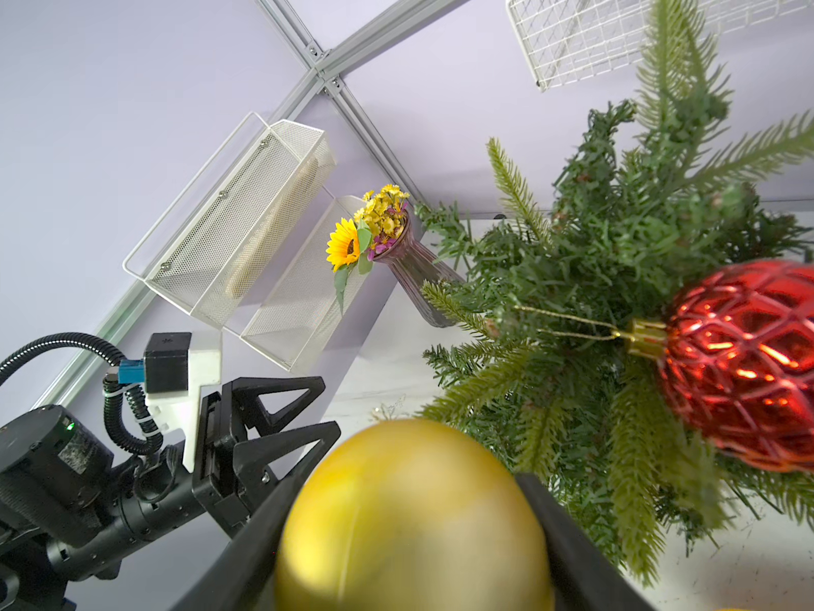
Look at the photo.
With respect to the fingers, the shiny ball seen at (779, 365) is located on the right.
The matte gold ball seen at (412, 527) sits 3 cm from the gripper's fingertips.
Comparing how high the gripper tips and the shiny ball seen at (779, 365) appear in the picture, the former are lower.
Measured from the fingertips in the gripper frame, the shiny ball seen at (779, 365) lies 9 cm to the right, 4 cm up and 1 cm forward.
